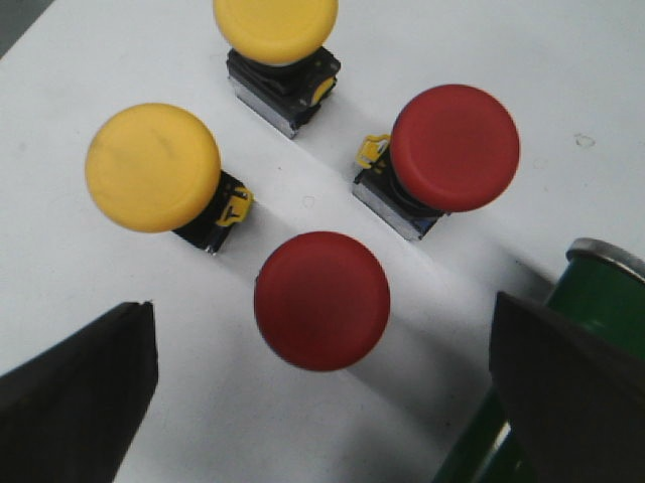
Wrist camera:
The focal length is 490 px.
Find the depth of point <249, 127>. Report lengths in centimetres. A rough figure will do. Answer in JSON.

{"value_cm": 22}

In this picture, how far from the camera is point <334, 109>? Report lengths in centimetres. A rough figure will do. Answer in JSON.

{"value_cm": 23}

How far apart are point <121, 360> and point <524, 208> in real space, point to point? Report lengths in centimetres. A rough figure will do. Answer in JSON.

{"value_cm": 18}

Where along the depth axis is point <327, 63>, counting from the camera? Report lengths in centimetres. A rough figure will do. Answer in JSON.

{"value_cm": 19}

